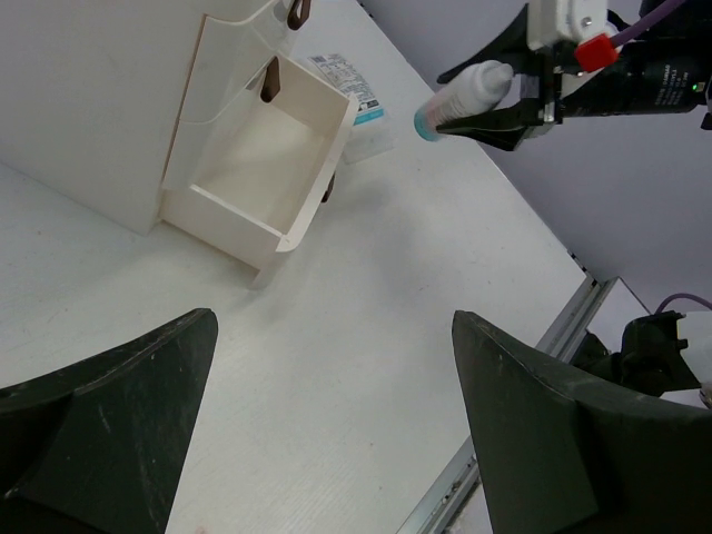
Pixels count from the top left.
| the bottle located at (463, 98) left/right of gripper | right |
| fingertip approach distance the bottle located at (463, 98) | 0.283 meters |
